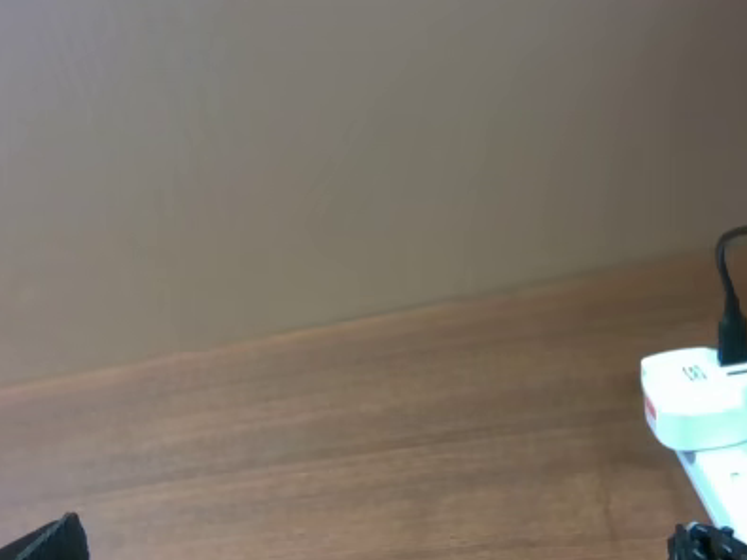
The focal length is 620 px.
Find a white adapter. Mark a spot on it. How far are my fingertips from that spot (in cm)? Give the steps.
Where the fingertips would meet: pixel (382, 552), depth ≈ 9.5 cm
White adapter: pixel (715, 405), depth ≈ 31.1 cm
Ahead = object depth - fingertip depth = 31.1 - 9.5 = 21.6 cm
Right of the fingertips ≈ 17.0 cm
Down from the fingertips ≈ 0.5 cm
Distance = √(ahead² + right² + down²) = √(21.6² + 17.0² + 0.5²) = 27.5 cm
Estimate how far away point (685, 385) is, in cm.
32.4
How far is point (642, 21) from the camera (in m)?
0.511
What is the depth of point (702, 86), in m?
0.531
